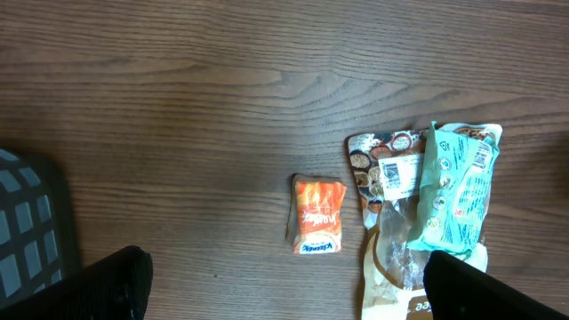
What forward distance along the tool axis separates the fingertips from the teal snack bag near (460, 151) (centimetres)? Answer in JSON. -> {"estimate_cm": 16.9}
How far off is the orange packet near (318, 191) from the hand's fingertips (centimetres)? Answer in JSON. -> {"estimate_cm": 18.2}
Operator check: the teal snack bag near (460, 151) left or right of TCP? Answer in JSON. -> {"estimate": "right"}
